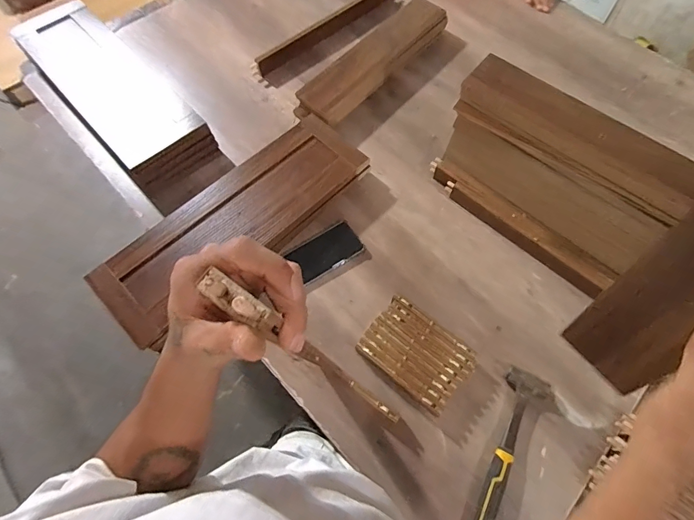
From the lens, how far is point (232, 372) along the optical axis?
149.4 centimetres

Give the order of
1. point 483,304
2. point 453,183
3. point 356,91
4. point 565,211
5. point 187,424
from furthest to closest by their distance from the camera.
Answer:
point 356,91
point 453,183
point 483,304
point 565,211
point 187,424

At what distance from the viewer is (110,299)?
0.688 meters

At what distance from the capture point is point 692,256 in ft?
0.968

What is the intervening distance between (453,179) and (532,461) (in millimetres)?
522

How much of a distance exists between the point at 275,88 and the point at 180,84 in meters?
0.232

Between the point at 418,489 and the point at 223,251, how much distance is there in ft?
1.844

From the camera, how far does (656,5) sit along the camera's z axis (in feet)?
5.820

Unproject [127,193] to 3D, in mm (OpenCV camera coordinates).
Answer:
(-447, -139, 808)

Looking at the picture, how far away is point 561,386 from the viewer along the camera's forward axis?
65.4 centimetres

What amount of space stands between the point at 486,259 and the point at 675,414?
18.16 inches

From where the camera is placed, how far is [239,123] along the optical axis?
90.9cm

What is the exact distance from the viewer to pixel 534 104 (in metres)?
0.591

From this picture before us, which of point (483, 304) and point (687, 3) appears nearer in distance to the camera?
point (483, 304)

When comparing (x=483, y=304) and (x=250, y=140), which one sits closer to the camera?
(x=483, y=304)

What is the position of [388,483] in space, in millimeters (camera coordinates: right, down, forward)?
(68, 351, 627)

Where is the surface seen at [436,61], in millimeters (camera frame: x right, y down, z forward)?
(240, -528, 974)

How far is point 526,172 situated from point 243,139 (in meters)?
0.616

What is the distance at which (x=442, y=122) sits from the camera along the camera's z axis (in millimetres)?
888

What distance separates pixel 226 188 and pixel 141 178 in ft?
0.601

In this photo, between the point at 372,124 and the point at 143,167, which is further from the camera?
the point at 372,124

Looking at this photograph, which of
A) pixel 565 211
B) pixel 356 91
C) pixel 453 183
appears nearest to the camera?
pixel 565 211

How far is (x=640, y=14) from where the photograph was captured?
6.060ft
